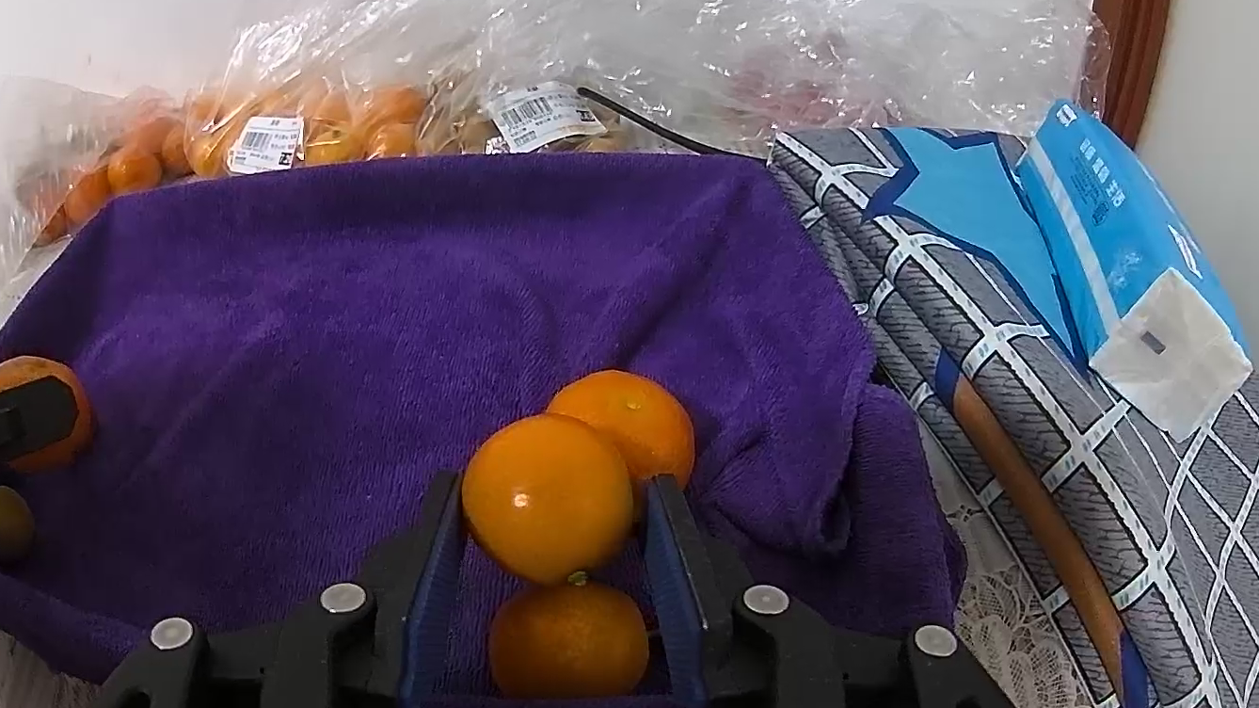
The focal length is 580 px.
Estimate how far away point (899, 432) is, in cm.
12.7
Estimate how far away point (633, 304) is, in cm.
19.6
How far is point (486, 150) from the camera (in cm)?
27.0
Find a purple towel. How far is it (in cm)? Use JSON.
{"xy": [284, 349], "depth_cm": 19.8}
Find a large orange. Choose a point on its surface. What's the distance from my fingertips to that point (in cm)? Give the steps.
Where the fingertips would meet: pixel (559, 501), depth ≈ 12.9 cm
Large orange: pixel (545, 493), depth ≈ 10.0 cm
Ahead = object depth - fingertip depth = 10.0 - 12.9 = -2.9 cm
Right of the fingertips ≈ -0.3 cm
Down from the fingertips ≈ -1.0 cm
Distance = √(ahead² + right² + down²) = √((-2.9)² + (-0.3)² + (-1.0)²) = 3.1 cm
